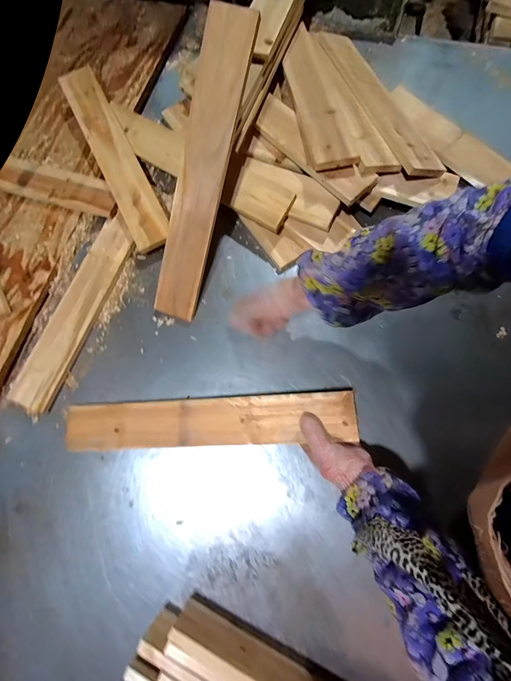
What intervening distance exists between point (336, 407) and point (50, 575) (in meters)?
0.543

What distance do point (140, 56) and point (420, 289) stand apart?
0.901m

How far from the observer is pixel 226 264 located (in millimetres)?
628

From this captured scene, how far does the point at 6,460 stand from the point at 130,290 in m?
0.374

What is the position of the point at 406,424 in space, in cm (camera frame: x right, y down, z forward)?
(26.1, 14.5, 52.7)

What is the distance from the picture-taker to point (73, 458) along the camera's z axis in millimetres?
541

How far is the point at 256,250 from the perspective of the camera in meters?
0.630

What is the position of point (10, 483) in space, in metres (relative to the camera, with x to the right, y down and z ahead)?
(-0.428, 0.249, 0.532)

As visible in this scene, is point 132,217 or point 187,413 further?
point 132,217

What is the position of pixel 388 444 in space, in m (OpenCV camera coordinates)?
(0.226, 0.177, 0.518)

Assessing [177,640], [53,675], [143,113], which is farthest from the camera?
[143,113]

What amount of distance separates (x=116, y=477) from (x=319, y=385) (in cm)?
39.5

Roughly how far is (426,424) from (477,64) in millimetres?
848

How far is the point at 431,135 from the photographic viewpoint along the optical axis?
627 millimetres

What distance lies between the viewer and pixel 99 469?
537mm

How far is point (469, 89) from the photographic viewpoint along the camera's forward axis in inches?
28.10

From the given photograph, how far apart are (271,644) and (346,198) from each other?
72.8 cm

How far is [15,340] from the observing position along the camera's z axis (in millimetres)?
586

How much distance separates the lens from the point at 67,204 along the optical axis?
64.7 centimetres

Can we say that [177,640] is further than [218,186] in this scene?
No

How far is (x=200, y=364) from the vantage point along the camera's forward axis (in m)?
0.580

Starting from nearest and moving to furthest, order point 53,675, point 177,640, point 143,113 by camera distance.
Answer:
point 177,640 < point 53,675 < point 143,113
